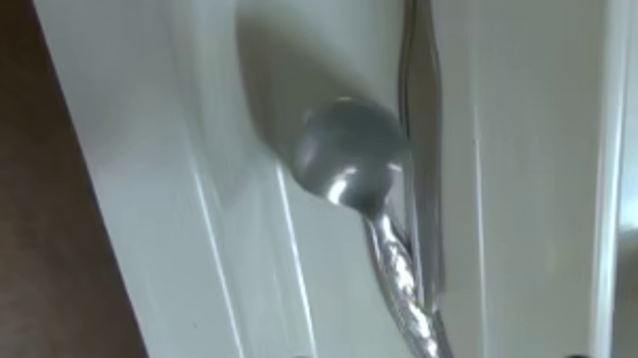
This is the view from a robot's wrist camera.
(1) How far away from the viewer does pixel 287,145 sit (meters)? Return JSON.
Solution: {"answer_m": 0.171}
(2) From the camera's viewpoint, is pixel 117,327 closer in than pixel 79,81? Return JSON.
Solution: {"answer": false}
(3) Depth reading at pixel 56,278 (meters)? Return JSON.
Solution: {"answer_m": 0.184}
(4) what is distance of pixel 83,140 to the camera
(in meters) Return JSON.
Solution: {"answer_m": 0.118}
